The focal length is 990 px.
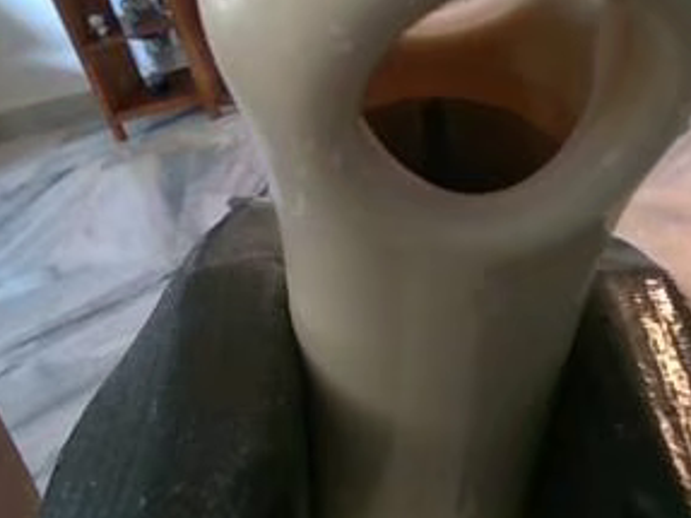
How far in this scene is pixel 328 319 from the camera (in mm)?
67

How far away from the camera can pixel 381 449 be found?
0.074m

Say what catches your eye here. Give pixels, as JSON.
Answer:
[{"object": "brush handle", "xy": [463, 148]}]

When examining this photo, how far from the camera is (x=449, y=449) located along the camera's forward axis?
0.239 ft

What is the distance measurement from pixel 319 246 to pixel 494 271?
0.011 metres

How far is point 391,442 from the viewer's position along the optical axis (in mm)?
73

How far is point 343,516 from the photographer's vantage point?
82 millimetres

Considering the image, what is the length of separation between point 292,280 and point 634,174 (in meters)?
0.024

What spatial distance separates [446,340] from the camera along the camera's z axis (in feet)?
0.213

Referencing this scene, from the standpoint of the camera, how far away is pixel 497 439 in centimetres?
7.3

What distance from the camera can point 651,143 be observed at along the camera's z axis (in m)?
0.063

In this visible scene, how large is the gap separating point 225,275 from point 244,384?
0.042 feet

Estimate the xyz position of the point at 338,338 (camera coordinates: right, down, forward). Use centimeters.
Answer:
(0.0, 0.5, 6.8)

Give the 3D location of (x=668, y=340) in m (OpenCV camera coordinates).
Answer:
(0.023, 0.006, 0.072)
